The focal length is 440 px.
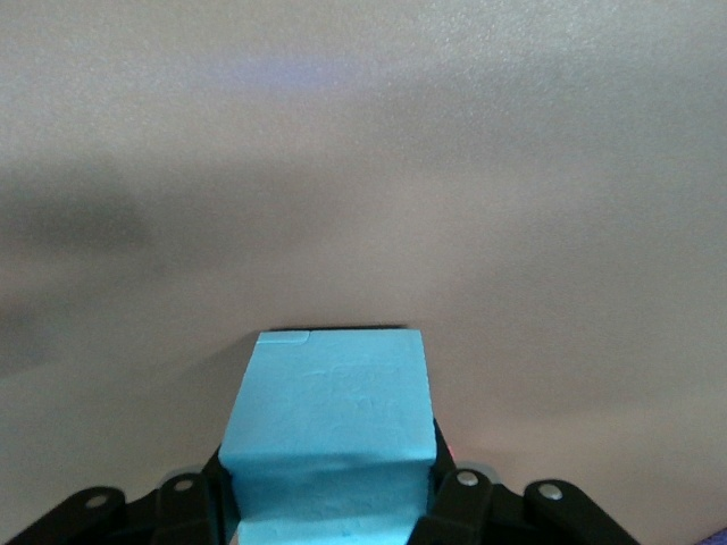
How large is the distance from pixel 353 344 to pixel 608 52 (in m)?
0.134

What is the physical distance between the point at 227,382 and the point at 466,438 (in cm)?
10.9

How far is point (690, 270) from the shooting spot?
178 mm

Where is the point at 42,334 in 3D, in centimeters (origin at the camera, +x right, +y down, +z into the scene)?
(-12.6, 2.3, 17.0)

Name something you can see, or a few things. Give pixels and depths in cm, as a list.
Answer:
- light blue block (329, 438): 12.6 cm

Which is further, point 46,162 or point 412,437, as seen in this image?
point 46,162

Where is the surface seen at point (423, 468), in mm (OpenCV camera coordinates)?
(16, 55, 123)

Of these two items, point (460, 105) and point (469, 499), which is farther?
point (460, 105)

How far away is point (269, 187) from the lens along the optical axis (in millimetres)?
156

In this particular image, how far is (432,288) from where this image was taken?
17.3 centimetres

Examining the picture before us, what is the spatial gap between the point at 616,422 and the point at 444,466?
0.125 metres

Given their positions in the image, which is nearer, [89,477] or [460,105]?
[460,105]

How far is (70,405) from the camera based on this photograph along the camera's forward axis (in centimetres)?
18.2

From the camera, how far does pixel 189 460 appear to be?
195 mm

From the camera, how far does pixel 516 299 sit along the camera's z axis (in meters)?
0.177

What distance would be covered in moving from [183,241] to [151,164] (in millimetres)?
29

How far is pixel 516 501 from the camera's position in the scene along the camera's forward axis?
111 mm

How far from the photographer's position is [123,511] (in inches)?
4.15
